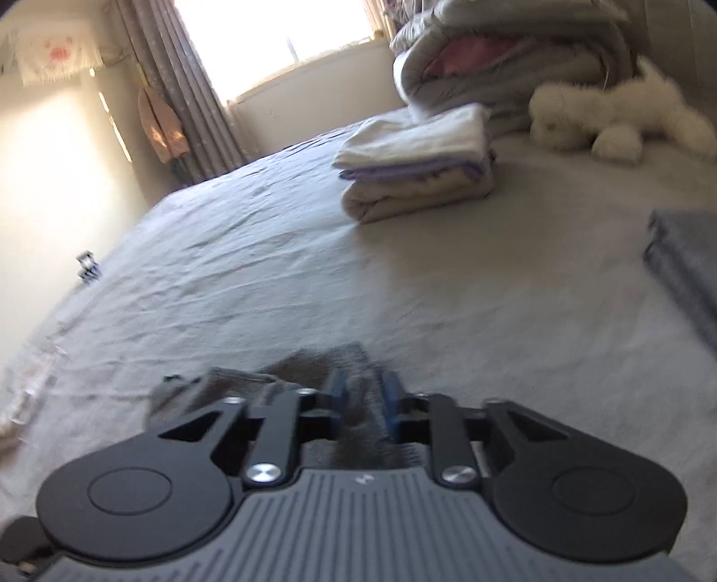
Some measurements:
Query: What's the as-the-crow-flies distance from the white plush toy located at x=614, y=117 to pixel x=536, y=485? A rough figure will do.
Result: 0.53 m.
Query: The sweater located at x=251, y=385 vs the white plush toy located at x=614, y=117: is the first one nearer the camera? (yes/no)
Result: Yes.
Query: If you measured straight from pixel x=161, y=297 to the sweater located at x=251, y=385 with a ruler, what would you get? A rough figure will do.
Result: 0.44 m.
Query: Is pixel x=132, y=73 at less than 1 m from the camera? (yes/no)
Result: No.
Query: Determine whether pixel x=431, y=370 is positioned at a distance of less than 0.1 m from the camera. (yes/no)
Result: No.
